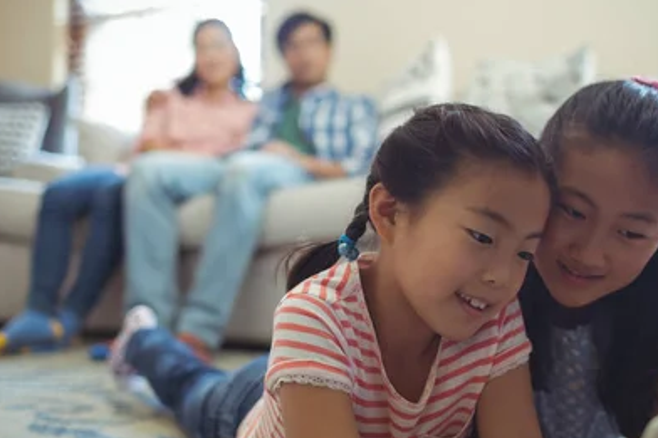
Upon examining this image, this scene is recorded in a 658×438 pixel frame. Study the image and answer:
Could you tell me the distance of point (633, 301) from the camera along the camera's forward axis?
940 mm

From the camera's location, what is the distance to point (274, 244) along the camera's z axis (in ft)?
7.25

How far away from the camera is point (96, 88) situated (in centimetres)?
401

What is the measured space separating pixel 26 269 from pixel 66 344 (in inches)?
15.3

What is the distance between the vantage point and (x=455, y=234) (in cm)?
72

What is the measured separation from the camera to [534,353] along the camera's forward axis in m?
0.94

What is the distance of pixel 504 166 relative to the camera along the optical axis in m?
0.72

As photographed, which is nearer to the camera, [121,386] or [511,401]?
[511,401]

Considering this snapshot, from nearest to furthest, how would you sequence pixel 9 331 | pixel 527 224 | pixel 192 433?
1. pixel 527 224
2. pixel 192 433
3. pixel 9 331

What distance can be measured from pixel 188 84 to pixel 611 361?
6.39 feet

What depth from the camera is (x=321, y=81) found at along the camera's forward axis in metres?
2.58

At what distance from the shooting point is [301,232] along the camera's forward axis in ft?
7.08

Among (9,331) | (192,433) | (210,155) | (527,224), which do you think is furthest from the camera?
(210,155)

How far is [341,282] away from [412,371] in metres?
0.11

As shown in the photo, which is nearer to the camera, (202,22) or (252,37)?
(202,22)

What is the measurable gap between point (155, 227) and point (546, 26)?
56.6 inches

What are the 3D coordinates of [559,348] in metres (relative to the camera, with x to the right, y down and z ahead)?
(0.26, 0.15, 0.97)

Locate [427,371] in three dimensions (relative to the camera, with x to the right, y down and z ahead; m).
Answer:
(0.09, 0.15, 0.83)

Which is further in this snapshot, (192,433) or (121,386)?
(121,386)

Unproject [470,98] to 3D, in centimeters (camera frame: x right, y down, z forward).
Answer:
(40, -34, 244)

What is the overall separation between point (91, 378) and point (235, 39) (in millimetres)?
1252

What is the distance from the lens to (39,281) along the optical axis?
229 centimetres

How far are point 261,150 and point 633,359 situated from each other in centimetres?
167
